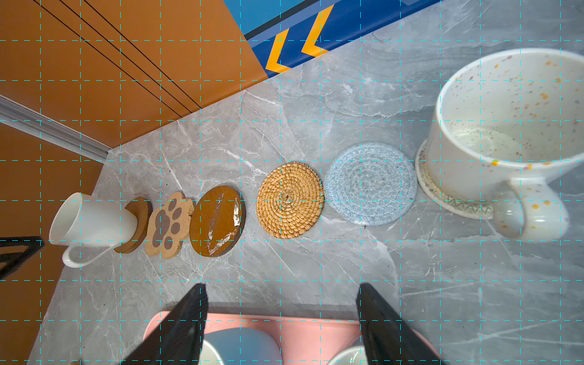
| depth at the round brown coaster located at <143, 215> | 42.3 cm. |
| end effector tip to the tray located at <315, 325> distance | 17.0 cm. |
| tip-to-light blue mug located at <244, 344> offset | Left by 3.5 cm / down by 12.2 cm / forward by 4.0 cm. |
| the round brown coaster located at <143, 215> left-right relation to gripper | Left. |
